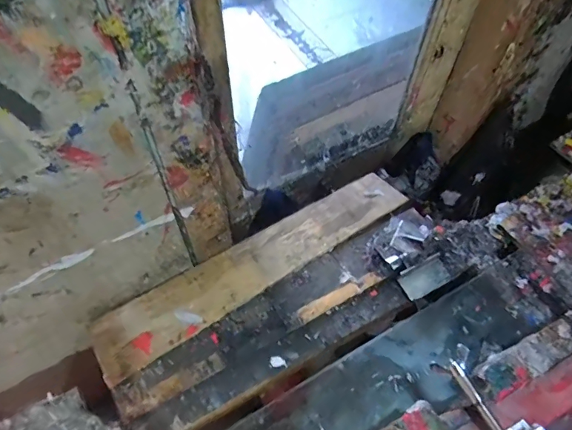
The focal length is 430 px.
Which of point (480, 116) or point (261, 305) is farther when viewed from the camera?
point (480, 116)

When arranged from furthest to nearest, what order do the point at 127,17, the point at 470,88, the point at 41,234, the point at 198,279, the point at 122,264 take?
the point at 470,88, the point at 198,279, the point at 122,264, the point at 41,234, the point at 127,17

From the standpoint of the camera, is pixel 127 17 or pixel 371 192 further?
pixel 371 192

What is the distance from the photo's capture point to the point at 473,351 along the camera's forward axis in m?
0.453

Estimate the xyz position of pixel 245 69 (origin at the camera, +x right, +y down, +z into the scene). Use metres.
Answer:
(-0.180, -0.651, 1.927)

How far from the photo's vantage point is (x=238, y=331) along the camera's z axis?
1.498 ft

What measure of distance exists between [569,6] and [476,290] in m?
0.374

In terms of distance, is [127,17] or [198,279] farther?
[198,279]

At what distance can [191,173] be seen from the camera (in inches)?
15.34

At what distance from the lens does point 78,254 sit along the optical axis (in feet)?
1.267

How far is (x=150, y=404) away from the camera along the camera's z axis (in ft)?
1.369

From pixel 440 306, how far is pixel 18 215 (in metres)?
0.418

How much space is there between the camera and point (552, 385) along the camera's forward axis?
1.294 ft

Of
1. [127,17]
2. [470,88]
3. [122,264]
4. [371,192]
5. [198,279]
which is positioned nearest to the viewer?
[127,17]

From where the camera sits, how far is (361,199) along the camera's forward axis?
22.11 inches

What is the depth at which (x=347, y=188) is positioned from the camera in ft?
1.911

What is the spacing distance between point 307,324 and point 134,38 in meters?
0.326

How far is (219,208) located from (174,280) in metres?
0.107

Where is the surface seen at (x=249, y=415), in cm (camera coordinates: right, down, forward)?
(-3.6, 19.4, 41.8)

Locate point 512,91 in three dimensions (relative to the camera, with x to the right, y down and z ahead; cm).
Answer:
(32.5, -17.7, 61.9)

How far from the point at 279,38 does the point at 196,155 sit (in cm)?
178.7

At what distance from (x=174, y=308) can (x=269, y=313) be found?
103mm

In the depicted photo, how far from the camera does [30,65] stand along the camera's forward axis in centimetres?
24.4
